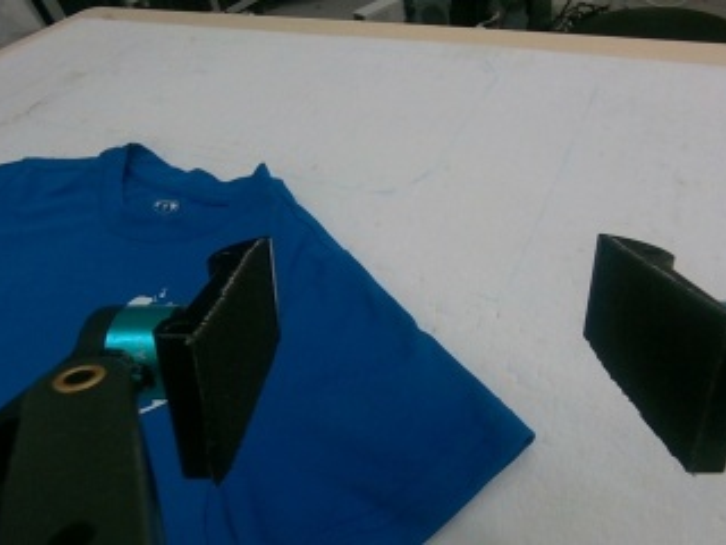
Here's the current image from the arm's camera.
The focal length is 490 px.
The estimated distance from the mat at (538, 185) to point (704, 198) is 8 cm.
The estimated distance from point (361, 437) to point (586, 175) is 19 cm.
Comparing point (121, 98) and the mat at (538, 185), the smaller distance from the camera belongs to the mat at (538, 185).
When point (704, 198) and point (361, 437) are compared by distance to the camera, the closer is point (361, 437).
